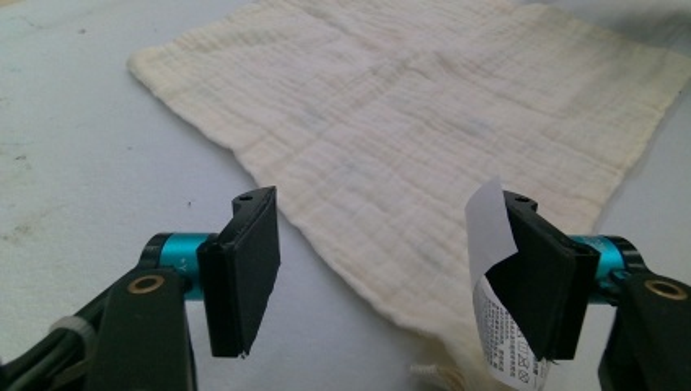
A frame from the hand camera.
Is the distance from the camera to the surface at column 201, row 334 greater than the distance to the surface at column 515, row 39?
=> No.
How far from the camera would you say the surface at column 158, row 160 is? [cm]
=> Roughly 19.2 cm.
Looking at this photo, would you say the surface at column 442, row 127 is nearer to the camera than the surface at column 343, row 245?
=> No.
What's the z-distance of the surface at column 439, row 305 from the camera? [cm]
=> Roughly 14.4 cm.
